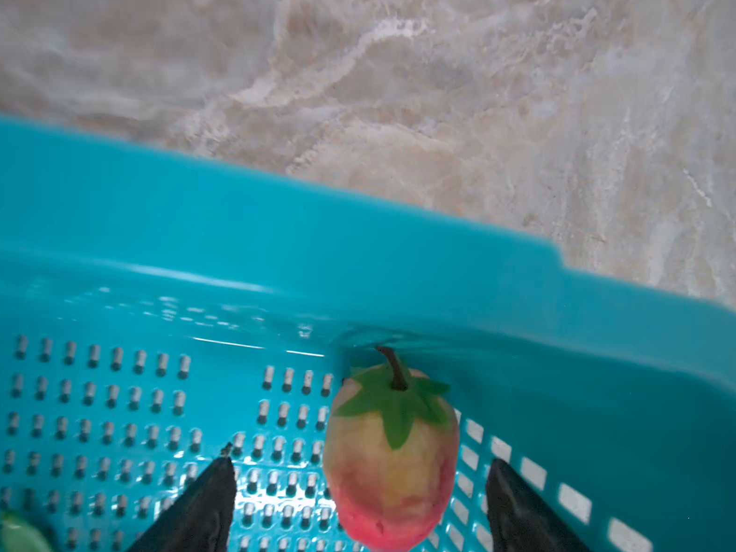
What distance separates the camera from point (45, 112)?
0.411ft

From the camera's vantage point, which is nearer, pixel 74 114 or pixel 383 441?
pixel 383 441

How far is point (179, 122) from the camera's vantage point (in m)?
0.133

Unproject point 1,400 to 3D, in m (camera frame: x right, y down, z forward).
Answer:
(-0.150, 0.047, 0.125)

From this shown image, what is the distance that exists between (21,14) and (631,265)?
0.951ft

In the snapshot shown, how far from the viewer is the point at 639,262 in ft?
0.555

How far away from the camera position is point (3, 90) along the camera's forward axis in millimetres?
122

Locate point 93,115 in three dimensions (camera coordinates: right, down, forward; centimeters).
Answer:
(-11.1, -6.0, 12.8)

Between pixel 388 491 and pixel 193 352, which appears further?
pixel 193 352

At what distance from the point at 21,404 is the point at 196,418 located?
6.8 centimetres

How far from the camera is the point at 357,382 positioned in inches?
4.62

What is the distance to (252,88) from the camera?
13.7 centimetres

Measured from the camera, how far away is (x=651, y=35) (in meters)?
0.167

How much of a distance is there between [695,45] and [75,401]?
34.3 cm

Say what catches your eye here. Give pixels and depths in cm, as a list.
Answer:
- fruit [391, 462]: 9.7 cm

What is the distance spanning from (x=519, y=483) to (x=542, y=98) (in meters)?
0.160

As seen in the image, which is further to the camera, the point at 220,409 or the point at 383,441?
the point at 220,409

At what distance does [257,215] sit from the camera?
1.81 inches
